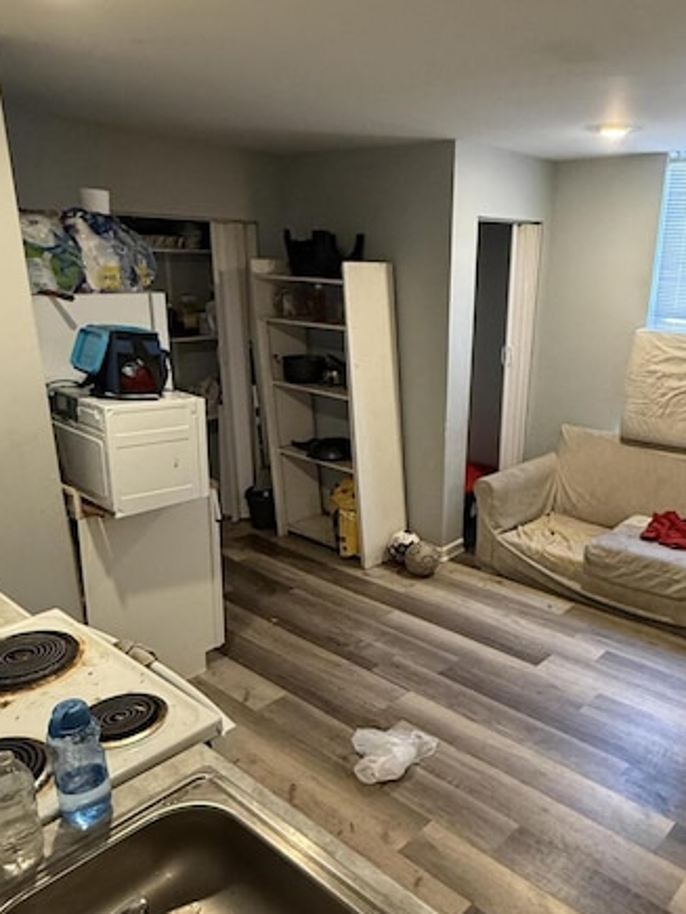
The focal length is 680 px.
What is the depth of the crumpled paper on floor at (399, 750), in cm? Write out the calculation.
Edge pixels: (351, 747), (437, 747)
Real size ≈ 31.3 cm
Apparent size = 437 − 351 = 86 px
Depth = focal length × real size ÷ apparent size = 680 × 31.3 ÷ 86 = 247.5 cm
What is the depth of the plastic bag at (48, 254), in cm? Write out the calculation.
Edge pixels: (45, 212), (60, 297)
Real size ≈ 32.3 cm
Apparent size = √((60 − 45)² + (297 − 212)²) = 86 px
Depth = focal length × real size ÷ apparent size = 680 × 32.3 ÷ 86 = 255.4 cm
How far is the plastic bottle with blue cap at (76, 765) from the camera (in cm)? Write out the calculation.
Edge pixels: (67, 699), (91, 832)
Real size ≈ 21.2 cm
Apparent size = √((91 − 67)² + (832 − 699)²) = 135 px
Depth = focal length × real size ÷ apparent size = 680 × 21.2 ÷ 135 = 106.8 cm
